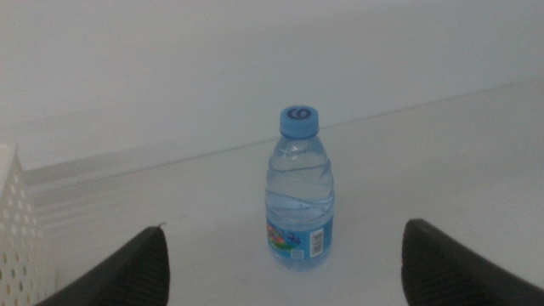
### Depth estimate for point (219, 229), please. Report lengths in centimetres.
43.3 centimetres.

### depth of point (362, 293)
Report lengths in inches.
14.0 inches.

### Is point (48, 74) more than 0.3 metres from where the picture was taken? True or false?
True.

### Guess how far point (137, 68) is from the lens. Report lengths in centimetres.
46.0 centimetres.

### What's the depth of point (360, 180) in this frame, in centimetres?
48.9 centimetres.

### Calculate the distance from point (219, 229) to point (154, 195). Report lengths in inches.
4.4 inches.

